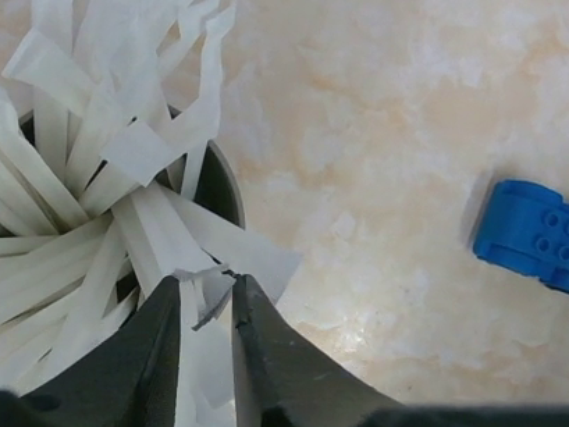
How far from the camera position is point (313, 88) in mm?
388

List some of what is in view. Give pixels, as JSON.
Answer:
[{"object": "white wrapped stick", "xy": [206, 420]}]

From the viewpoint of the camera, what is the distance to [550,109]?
0.428 m

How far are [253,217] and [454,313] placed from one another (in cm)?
15.2

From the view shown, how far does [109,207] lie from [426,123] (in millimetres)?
251

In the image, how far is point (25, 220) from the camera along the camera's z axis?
206mm

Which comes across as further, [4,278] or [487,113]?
[487,113]

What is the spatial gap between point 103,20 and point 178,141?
4.0cm

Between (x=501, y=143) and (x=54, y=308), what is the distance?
33.1 centimetres

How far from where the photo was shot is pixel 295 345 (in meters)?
0.099

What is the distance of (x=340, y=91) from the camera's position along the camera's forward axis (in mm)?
392

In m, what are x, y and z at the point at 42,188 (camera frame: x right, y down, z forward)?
(-0.081, -0.008, 0.193)

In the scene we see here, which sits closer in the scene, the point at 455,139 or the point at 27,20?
the point at 27,20

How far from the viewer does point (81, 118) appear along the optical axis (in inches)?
7.20

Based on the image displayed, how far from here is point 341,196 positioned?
397 millimetres

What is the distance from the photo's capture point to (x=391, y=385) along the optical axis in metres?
0.414

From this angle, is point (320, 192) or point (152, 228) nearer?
point (152, 228)

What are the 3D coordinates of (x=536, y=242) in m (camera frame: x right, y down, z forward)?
(0.150, 0.018, 0.385)
